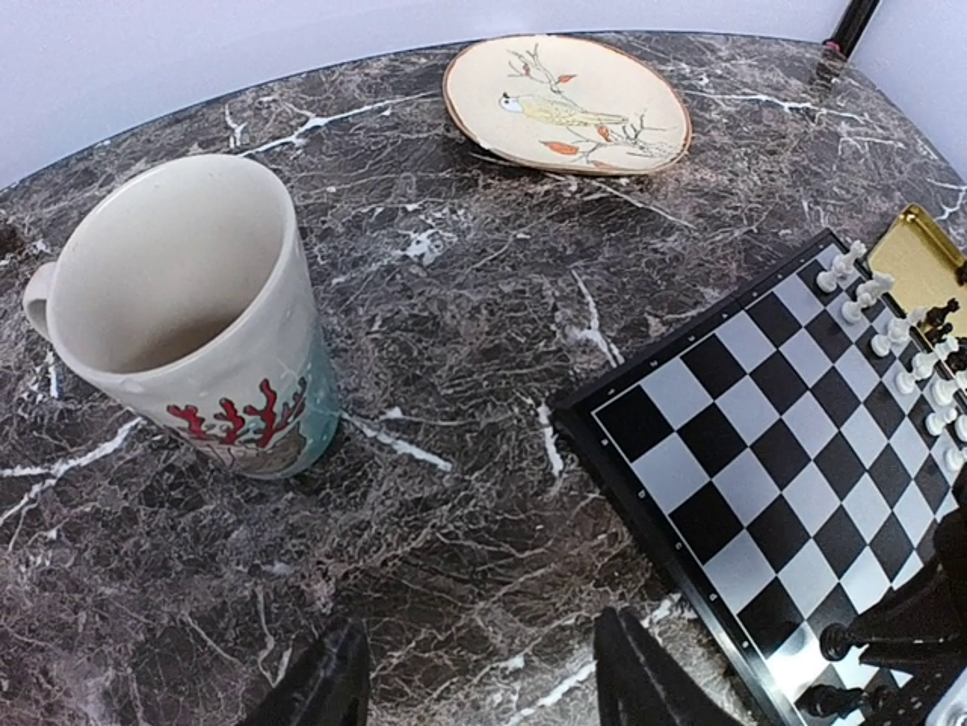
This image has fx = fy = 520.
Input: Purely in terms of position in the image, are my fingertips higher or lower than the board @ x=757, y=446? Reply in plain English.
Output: The fingertips are lower in the image.
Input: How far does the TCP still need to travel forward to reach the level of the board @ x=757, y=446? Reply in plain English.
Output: Along the tool axis, the board sits beyond the tool tip by 14.8 centimetres.
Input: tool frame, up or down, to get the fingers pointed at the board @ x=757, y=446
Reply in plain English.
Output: In the gripper's frame, the vertical direction toward the board @ x=757, y=446 is down.
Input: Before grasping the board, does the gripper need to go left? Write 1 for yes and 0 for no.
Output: 0
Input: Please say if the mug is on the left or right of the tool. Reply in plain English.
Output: Aligning the TCP with the mug requires a shift to the left.
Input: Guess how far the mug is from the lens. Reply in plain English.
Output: The scene depth at the mug is 20.0 centimetres.
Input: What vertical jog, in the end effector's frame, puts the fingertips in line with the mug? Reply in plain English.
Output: In the wrist camera image, the vertical offset of the mug from the gripper's pointing line is 3.1 centimetres up.
